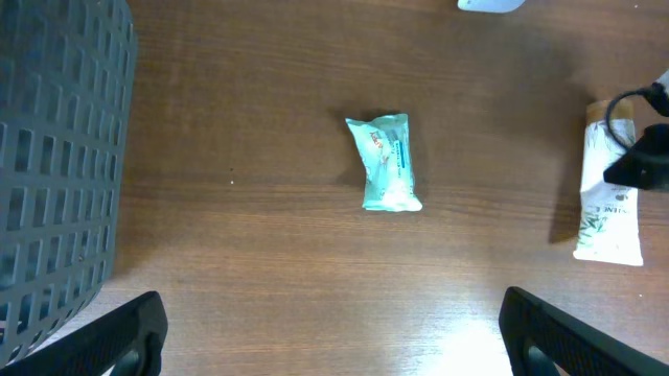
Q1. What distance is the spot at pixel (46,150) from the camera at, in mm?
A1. 237 millimeters

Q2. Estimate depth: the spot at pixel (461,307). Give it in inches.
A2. 17.6 inches

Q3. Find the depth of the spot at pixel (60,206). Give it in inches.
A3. 10.4 inches

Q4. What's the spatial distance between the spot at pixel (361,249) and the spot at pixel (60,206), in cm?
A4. 30.7 centimeters

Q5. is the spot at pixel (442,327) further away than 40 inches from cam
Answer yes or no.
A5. no

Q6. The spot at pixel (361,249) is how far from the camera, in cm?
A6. 43.2 centimeters

